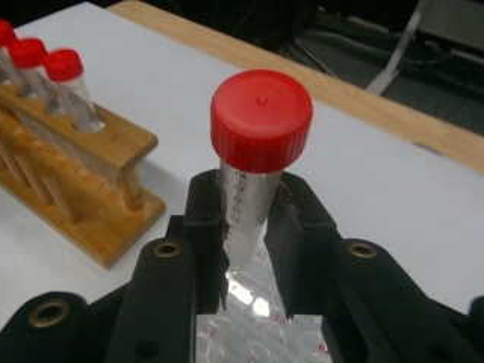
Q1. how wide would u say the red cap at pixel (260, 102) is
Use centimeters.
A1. 2.0 cm.

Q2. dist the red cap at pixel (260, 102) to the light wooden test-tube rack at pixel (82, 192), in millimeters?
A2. 237 mm.

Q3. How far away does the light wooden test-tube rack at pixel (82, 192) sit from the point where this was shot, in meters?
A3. 0.270 m.

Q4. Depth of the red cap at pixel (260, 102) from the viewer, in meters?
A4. 0.066 m.

